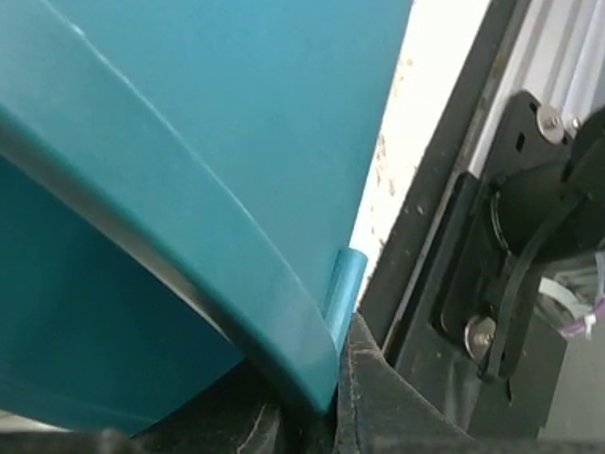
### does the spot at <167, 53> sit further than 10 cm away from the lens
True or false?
False

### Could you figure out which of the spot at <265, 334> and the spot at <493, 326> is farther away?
The spot at <493, 326>

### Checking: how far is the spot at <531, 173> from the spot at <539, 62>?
Approx. 14.4 cm

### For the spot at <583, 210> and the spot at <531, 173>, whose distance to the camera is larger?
The spot at <531, 173>

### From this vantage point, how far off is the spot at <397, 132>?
Approx. 37.8 cm

